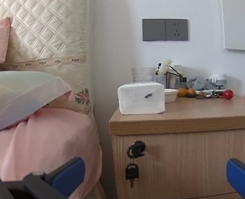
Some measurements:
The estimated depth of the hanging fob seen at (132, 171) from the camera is 36cm.
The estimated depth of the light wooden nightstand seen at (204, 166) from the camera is 38cm.
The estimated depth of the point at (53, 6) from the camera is 68cm.
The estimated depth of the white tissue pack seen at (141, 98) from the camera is 41cm.
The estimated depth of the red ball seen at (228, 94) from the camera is 58cm.
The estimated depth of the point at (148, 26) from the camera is 78cm.
